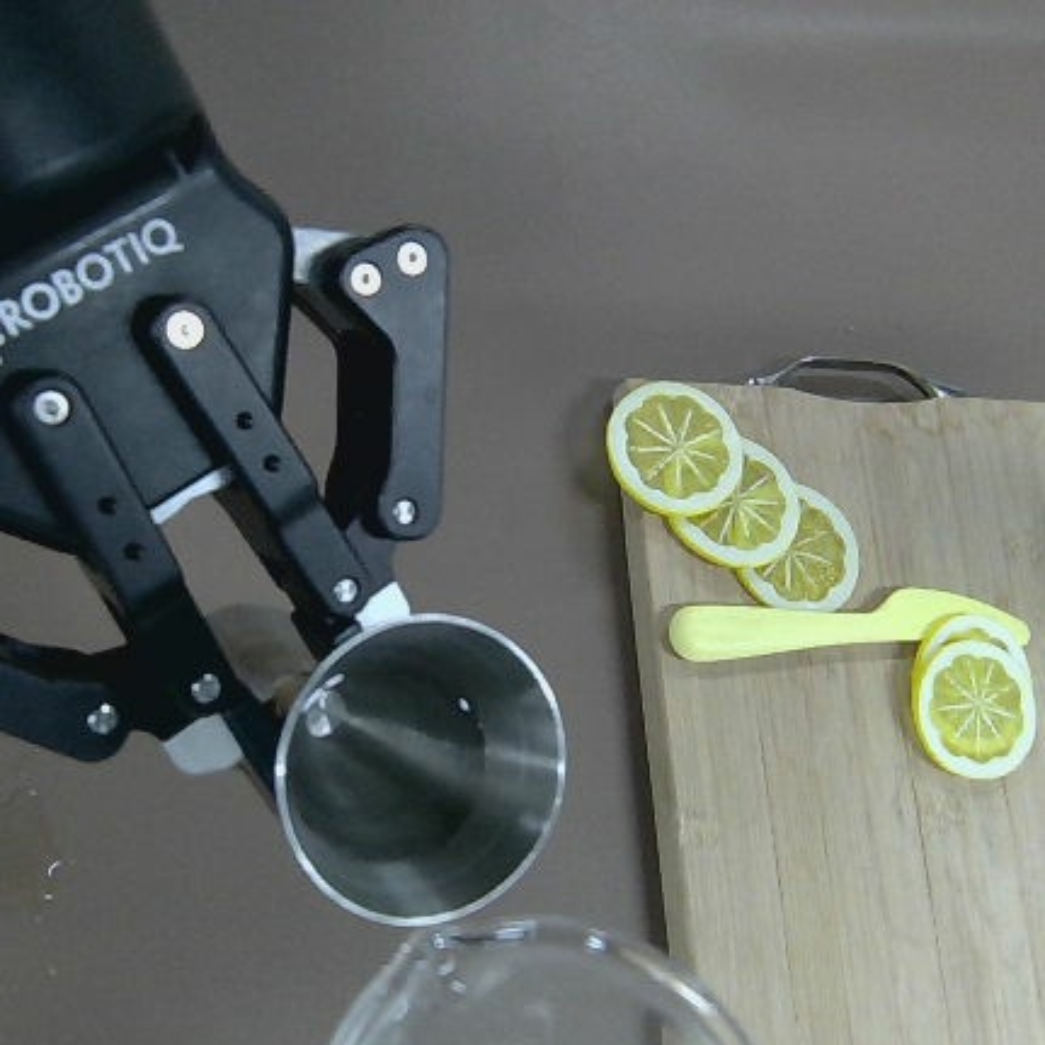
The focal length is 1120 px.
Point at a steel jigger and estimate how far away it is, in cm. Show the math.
Location: (425, 769)
Edges: (401, 618), (441, 921)
Size in pixels = sqrt((441 - 401)**2 + (921 - 618)**2) = 306 px
Real size ~ 4.8 cm
Distance = focal length * real size / size in pixels = 1120 * 4.8 / 306 = 17.6 cm
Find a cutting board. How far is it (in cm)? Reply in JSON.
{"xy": [864, 971], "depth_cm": 43.0}
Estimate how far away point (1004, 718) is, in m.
0.464
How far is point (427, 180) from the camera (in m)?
0.486
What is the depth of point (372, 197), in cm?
47.6
